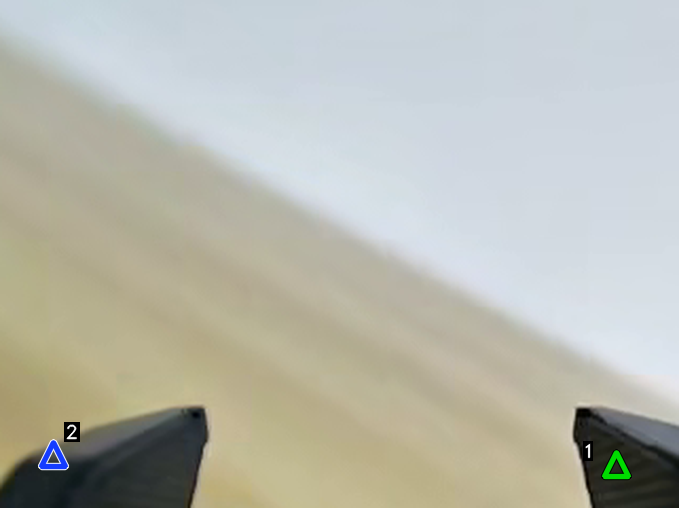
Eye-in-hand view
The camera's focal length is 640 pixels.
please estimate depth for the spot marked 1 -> Around 8.3 centimeters.
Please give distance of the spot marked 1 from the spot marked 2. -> Somewhere around 7.1 centimeters.
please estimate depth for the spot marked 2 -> Close to 6.9 centimeters.
